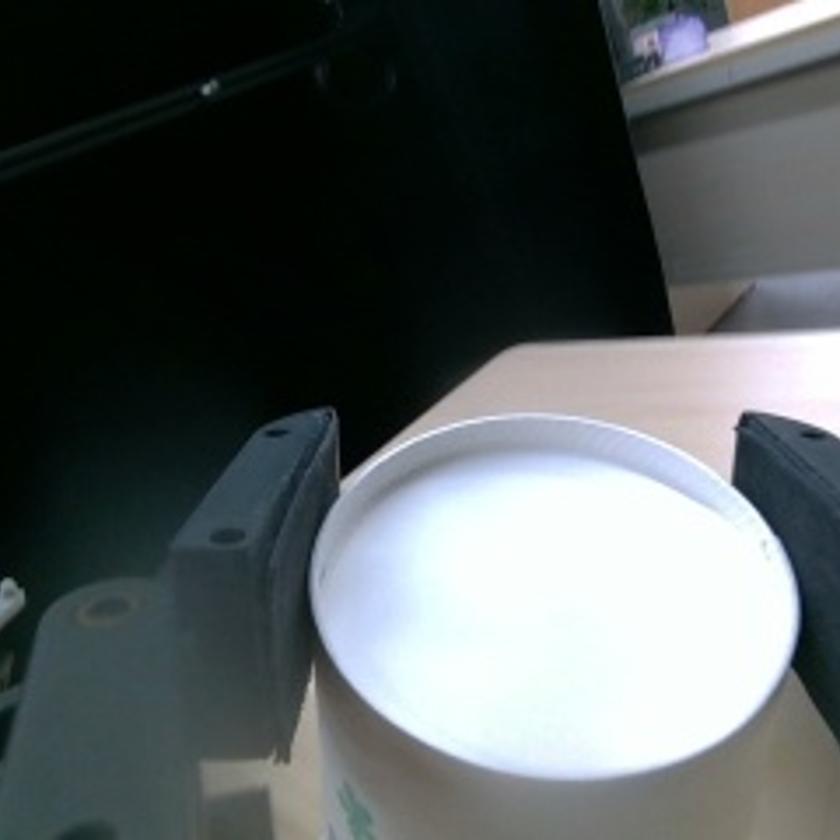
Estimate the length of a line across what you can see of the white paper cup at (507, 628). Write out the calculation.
Actual size ≈ 5.1 cm
Edge pixels: (320, 628), (796, 628)
Size in pixels = 796 - 320 = 476 px
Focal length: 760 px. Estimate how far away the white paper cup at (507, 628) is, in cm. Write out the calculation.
Distance from the camera = focal length × actual size / size in pixels = 760 × 5.1 / 476 = 8.1 cm
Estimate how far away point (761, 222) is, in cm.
166.8
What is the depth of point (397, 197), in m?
1.348
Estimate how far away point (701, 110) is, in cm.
161.7
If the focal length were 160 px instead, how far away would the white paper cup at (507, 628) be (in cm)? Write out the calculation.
Distance from the camera = focal length × actual size / size in pixels = 160 × 5.1 / 476 = 1.7 cm
